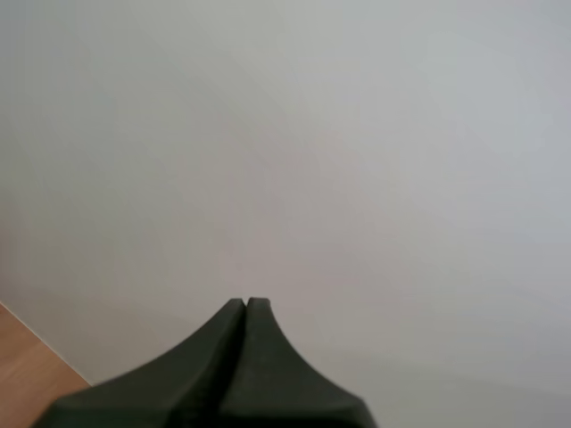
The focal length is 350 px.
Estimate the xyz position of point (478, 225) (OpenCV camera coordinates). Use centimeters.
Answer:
(19.6, 0.8, 35.2)

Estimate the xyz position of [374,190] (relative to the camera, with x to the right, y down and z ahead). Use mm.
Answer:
(92, -29, 368)

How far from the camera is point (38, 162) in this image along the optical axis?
0.469 m

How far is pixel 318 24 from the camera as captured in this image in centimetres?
33.7

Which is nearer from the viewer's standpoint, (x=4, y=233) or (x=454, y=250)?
(x=454, y=250)

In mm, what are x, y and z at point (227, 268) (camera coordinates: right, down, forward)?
(-78, 66, 443)

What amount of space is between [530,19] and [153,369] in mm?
383

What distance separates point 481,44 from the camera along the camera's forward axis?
0.308 m

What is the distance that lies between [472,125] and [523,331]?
0.759 feet

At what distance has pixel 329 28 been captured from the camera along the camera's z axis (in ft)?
1.101

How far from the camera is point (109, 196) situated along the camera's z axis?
456mm

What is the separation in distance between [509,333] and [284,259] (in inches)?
10.40

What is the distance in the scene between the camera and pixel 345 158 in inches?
14.43

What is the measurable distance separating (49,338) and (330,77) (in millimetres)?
609

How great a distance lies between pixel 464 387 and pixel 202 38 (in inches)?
19.58

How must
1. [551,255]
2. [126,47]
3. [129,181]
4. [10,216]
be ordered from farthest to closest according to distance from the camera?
1. [10,216]
2. [129,181]
3. [126,47]
4. [551,255]

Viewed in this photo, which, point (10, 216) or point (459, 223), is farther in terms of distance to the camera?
point (10, 216)

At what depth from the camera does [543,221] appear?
13.27 inches

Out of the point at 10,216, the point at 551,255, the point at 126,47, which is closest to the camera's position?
the point at 551,255

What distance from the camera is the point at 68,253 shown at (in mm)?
505

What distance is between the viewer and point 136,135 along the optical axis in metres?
0.421

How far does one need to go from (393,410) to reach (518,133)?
1.169 ft

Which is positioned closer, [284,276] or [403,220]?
[403,220]
